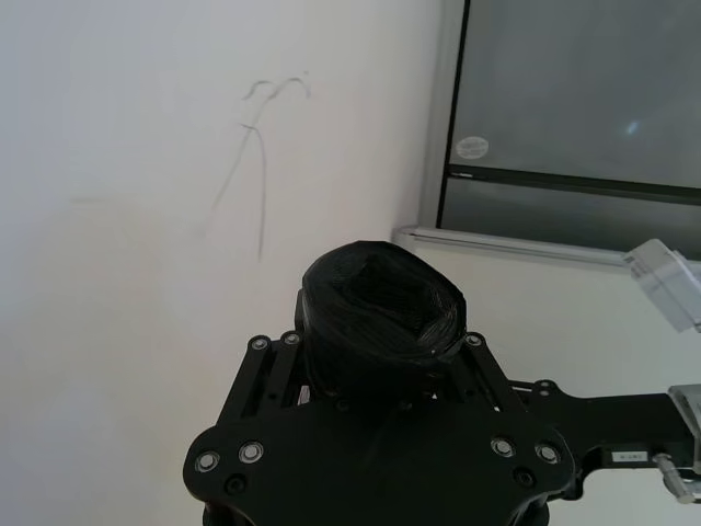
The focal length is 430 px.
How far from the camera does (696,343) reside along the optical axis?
0.757 metres

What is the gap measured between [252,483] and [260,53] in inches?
10.79

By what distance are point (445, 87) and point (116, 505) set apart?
101.4 centimetres

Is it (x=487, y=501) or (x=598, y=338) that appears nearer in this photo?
(x=487, y=501)

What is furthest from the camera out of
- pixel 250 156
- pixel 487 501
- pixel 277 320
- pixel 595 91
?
pixel 595 91

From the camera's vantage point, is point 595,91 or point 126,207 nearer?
point 126,207

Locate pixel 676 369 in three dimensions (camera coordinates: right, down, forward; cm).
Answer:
(58.9, 19.0, 76.9)

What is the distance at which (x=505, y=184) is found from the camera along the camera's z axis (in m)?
1.067

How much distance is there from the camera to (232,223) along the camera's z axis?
0.301 meters

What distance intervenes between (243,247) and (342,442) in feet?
0.770

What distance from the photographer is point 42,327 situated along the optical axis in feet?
0.594

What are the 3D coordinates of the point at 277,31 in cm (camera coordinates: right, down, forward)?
(-5.1, -16.6, 30.5)

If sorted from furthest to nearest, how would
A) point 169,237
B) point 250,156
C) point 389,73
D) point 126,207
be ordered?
point 389,73 → point 250,156 → point 169,237 → point 126,207

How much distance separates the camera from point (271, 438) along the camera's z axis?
4.37 inches

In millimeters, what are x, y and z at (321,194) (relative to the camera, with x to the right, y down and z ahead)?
(-29, -73, 448)

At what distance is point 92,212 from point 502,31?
3.416 feet

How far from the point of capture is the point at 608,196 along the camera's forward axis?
1031mm

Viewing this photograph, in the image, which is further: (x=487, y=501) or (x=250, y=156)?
(x=250, y=156)

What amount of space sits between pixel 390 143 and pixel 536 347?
1.538 ft

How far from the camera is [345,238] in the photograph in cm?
56.1

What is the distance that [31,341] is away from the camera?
0.585ft

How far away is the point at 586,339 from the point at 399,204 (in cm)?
43.1

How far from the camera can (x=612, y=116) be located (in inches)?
38.31
